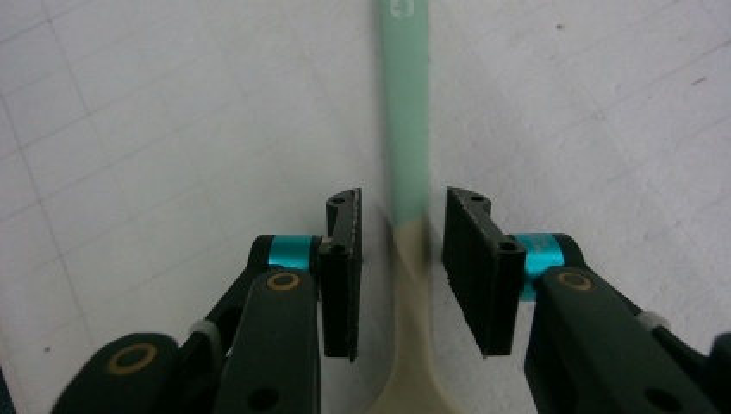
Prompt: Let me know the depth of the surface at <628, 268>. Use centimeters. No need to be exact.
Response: 11

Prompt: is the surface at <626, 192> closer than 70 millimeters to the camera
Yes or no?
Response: No.

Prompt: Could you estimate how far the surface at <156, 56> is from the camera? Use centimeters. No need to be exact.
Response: 12

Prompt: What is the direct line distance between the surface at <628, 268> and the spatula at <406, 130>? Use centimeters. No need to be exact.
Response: 8

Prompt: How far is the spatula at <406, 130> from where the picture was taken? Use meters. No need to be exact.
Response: 0.12

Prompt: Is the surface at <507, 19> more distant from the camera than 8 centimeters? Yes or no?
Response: Yes.

